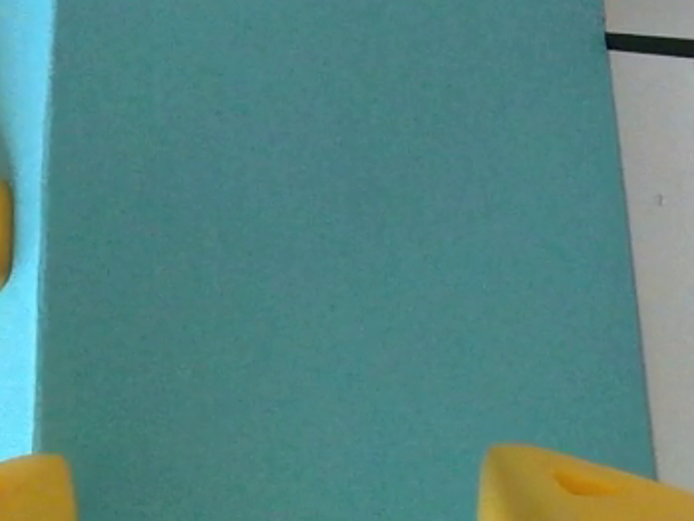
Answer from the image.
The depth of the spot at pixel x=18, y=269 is 98 millimeters.
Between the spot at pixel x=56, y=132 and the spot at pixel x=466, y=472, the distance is 87 millimeters.
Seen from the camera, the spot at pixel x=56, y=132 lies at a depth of 97 millimeters.
